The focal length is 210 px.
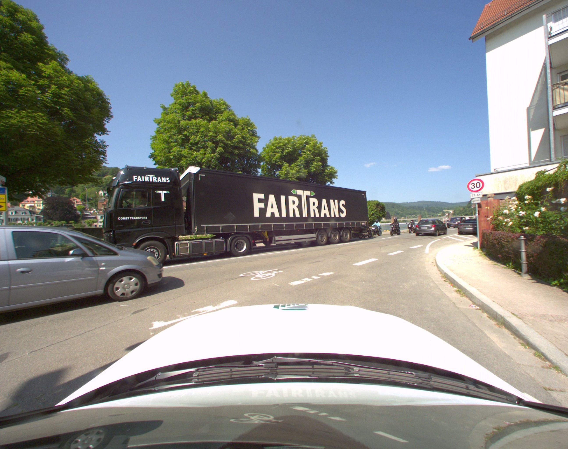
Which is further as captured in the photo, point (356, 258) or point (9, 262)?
point (356, 258)

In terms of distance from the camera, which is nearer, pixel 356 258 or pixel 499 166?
pixel 356 258

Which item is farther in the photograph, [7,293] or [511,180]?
[511,180]

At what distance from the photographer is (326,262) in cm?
789

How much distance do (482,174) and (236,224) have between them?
11314 mm

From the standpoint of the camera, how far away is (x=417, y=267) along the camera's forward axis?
264 inches

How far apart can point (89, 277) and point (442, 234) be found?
2415cm

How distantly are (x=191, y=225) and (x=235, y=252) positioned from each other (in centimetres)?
228

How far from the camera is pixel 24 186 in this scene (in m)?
14.9

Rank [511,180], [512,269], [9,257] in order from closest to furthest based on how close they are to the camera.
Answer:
[9,257]
[512,269]
[511,180]

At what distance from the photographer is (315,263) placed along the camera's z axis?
7.78 meters

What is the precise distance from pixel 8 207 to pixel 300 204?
13827 millimetres

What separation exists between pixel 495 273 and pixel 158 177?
1095cm

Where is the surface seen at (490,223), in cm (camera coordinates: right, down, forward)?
(819, 2, 859)

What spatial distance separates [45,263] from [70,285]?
1.95 ft

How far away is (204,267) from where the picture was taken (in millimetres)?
7615

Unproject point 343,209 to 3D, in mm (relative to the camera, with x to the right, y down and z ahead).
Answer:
(4052, -1021, 15563)

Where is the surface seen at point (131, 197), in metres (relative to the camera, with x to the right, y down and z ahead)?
(-7.16, -1.17, 9.71)

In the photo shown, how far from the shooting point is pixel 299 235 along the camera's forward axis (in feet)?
42.0

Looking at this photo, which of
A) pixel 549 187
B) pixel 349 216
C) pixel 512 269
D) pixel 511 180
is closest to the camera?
pixel 512 269

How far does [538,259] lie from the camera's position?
4.37 metres

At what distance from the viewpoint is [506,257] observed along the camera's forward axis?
6.00 m

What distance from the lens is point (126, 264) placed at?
4.62 m
